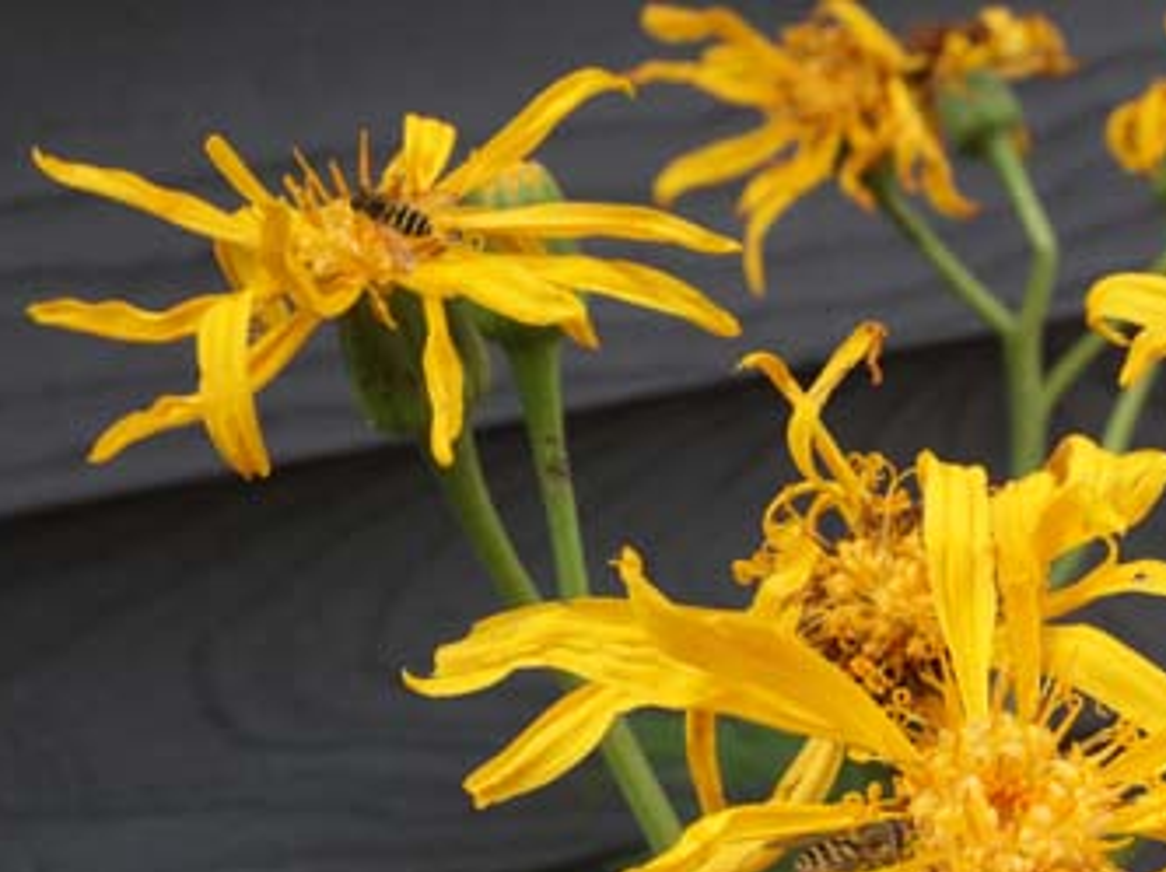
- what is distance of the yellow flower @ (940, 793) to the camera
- ~12.6 inches
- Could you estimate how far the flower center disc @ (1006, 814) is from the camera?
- ~12.5 inches
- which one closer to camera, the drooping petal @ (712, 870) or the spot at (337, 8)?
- the drooping petal @ (712, 870)
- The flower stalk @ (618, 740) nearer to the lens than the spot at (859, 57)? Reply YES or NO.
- YES
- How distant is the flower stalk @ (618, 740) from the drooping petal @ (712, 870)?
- ~2.0 inches
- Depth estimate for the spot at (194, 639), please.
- ~18.1 inches
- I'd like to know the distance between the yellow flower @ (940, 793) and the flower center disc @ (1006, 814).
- ~0.2 inches
